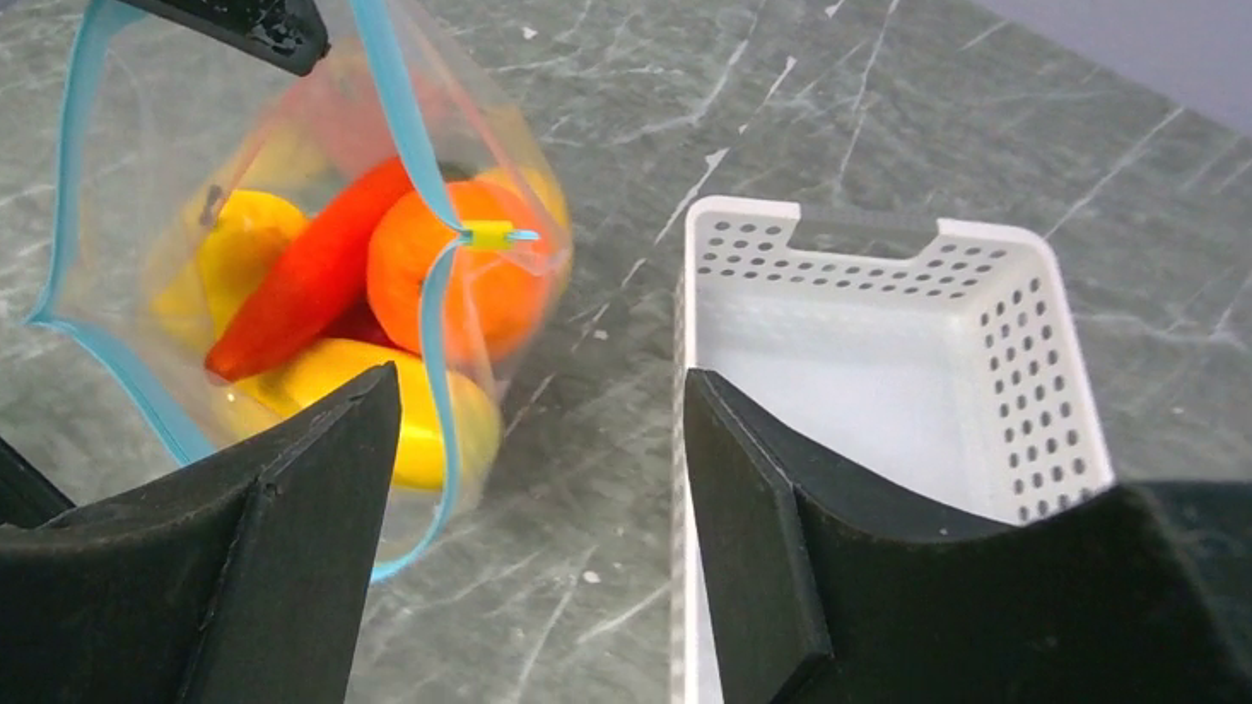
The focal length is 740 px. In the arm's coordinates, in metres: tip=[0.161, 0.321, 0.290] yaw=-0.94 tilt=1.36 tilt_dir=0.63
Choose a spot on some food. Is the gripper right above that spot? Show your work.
Food: pixel (403, 260)
Going straight down, the gripper lands at: (546, 574)
Offset right in the picture ≈ -0.055 m
Offset up in the picture ≈ 0.089 m
Picture right, in the arm's axes = (cos(yaw), sin(yaw)) = (cos(-0.94), sin(-0.94)) = (0.590, -0.808)
Picture up, in the arm's axes = (-sin(yaw), cos(yaw)) = (0.808, 0.590)
Move = offset right · picture right + offset up · picture up = -0.055 · (0.590, -0.808) + 0.089 · (0.808, 0.590) = (0.039, 0.097) m
New position = tip + move = (0.161, 0.321) + (0.039, 0.097) = (0.200, 0.418) m
Distance to move = √(0.039² + 0.097²) = 0.105 m
Lined up (within 0.02 m)? 0.105 ≥ 0.02, so no
